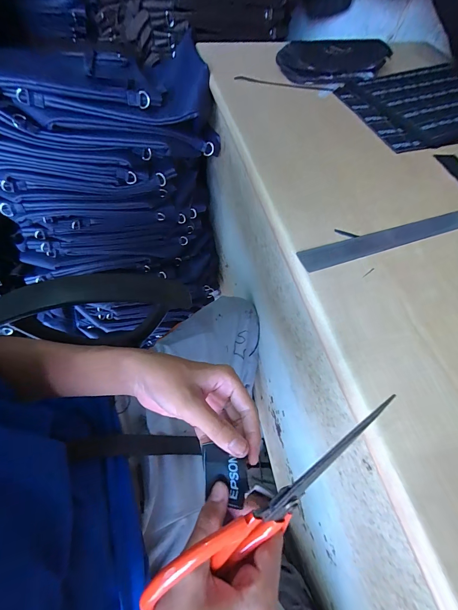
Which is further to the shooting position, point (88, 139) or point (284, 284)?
point (88, 139)

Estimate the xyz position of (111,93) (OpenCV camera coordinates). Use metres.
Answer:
(-0.221, -0.397, 0.541)

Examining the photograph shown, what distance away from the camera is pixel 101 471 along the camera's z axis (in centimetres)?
34.4

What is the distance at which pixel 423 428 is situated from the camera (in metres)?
0.236

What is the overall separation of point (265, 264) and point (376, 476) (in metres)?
0.324

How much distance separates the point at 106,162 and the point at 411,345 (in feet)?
1.933

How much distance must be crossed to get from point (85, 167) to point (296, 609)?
884mm

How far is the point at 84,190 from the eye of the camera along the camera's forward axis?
0.591 metres

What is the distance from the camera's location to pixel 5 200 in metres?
0.570

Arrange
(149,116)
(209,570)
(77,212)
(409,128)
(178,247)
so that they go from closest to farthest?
1. (209,570)
2. (409,128)
3. (149,116)
4. (77,212)
5. (178,247)

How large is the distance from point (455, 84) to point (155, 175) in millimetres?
616

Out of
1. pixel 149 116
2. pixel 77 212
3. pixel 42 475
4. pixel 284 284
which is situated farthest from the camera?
pixel 77 212

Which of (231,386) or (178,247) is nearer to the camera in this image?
(231,386)

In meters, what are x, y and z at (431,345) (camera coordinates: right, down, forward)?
(0.195, 0.039, 0.277)

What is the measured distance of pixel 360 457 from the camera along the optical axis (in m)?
0.297

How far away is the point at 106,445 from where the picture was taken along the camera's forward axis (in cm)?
36.2

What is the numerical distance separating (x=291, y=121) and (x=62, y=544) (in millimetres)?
586

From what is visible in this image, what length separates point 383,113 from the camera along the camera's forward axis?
49.3cm

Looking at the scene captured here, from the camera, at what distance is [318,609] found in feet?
1.652

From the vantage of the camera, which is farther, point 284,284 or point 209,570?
point 284,284

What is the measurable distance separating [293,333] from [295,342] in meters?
0.013

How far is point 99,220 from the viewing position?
66.3cm

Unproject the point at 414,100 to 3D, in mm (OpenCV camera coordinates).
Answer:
(332, -367, 518)
